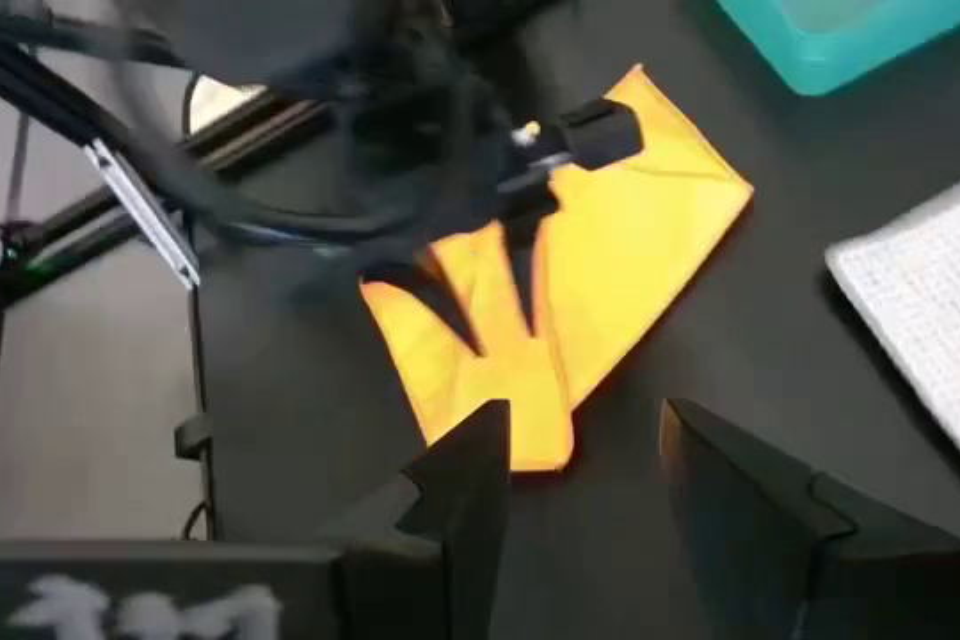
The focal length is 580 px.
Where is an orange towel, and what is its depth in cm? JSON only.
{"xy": [642, 221], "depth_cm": 43.0}
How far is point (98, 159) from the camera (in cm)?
52.4
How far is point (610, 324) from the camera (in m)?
0.41
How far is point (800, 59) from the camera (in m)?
0.39
